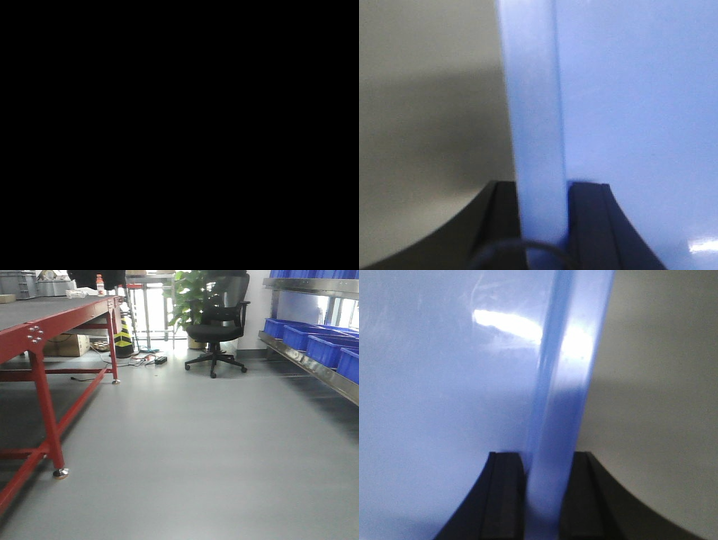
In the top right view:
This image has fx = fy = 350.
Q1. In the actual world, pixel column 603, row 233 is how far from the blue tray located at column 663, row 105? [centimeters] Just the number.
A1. 7

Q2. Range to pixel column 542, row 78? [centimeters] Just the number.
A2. 8

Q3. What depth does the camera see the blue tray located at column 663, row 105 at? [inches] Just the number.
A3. 5

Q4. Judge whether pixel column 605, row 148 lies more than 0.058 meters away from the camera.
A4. Yes.

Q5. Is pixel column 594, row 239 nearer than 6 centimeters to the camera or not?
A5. No.

